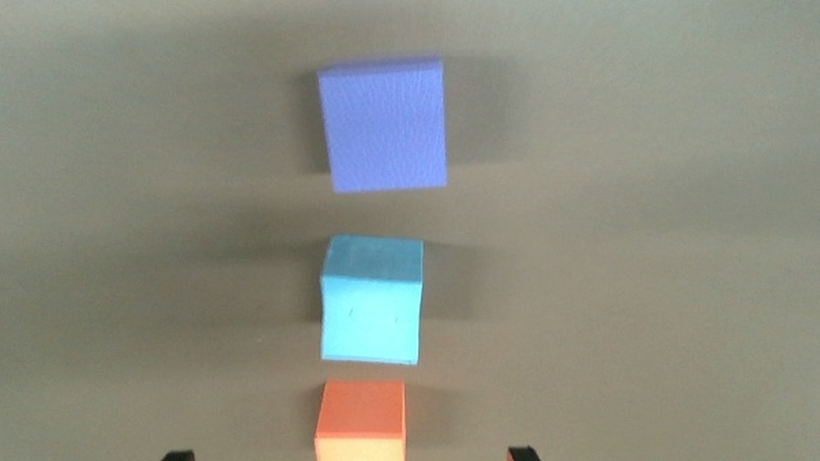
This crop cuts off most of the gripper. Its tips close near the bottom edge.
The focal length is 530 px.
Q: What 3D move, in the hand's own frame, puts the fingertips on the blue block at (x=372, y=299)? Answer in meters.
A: The gripper should go 0.003 m to the right, 0.021 m up and 0.157 m forward.
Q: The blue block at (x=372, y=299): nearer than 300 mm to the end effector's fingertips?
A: Yep
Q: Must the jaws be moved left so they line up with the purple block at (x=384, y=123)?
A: Nope
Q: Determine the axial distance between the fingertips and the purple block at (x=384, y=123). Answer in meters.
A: 0.115 m or so.
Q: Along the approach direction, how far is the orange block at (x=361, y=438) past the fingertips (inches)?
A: About 7.8 in, forward only.
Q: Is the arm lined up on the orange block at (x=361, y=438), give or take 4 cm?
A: Nope
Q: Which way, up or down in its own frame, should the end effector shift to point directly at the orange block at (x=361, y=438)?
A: It's down.
